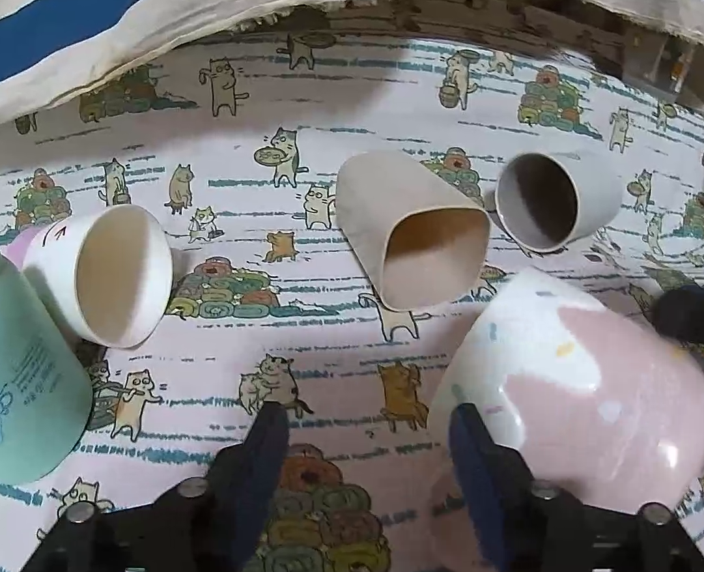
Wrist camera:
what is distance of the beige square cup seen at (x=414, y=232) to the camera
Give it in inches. Its depth is about 11.1 inches.
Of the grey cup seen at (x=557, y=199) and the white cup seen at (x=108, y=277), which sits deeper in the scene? It would be the grey cup.
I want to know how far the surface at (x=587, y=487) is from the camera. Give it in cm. Around 8.9 centimeters.
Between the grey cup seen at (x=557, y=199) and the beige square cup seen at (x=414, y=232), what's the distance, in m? roughly 0.161 meters
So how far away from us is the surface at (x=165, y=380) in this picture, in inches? Looks like 7.4 inches.
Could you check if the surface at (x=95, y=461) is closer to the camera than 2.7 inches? No.
